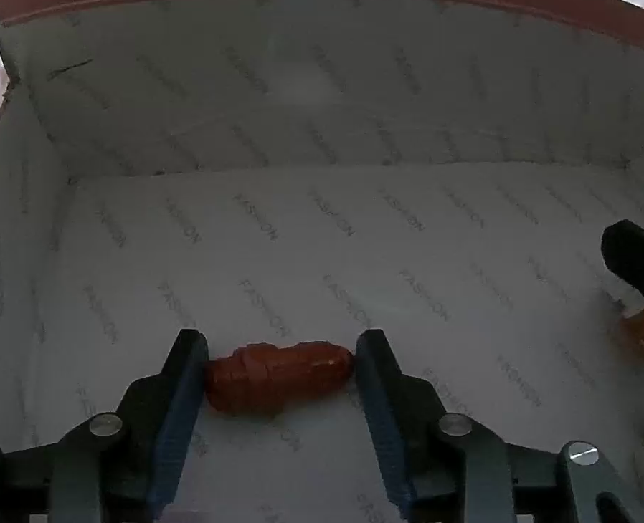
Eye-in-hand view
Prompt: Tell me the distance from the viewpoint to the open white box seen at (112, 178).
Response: 6.1 in, roughly.

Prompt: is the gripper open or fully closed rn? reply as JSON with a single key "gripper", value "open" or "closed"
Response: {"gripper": "open"}

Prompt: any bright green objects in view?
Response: No, nothing green.

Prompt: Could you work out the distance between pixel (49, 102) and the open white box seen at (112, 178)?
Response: Roughly 1.7 in in a straight line.

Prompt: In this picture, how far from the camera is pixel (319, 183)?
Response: Looks like 6.5 in.

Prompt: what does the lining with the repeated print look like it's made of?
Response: It looks like white paper or a paper-like backing with text printed on it.

